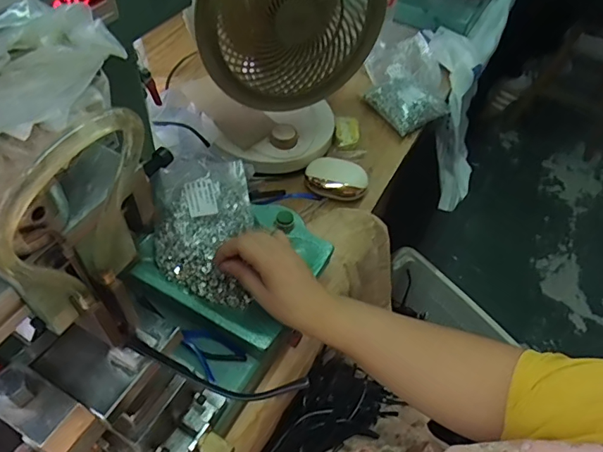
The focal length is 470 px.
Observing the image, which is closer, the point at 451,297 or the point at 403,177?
the point at 451,297

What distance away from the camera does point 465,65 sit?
0.90 metres

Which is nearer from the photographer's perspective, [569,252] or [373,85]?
[373,85]

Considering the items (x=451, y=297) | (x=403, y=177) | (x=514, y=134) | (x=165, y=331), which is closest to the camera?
(x=165, y=331)

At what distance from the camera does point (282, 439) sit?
1.925 ft

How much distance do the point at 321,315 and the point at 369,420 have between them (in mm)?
261

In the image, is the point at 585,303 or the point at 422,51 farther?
the point at 585,303

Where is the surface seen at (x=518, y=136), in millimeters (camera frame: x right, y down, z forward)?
(969, -399, 2120)

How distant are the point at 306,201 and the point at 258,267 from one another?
23.6 centimetres

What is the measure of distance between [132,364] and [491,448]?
24.9cm

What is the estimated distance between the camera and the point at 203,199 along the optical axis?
0.51 metres

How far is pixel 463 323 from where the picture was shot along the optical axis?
3.782 ft

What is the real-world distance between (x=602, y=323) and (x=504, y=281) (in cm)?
30.3

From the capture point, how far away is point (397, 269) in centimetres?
120.2

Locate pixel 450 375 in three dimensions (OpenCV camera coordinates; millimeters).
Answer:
(131, 132, 417)

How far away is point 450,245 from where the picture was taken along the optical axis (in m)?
1.60

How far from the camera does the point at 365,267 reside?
0.66 meters

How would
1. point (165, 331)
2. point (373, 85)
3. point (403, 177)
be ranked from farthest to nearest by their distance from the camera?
point (403, 177) > point (373, 85) > point (165, 331)

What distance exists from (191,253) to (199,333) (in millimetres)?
83

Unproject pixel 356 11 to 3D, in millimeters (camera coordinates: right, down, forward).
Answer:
(66, -256, 565)

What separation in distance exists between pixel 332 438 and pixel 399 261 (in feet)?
2.19

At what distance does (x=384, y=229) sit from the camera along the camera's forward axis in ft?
2.24

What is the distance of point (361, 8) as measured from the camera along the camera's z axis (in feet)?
1.83
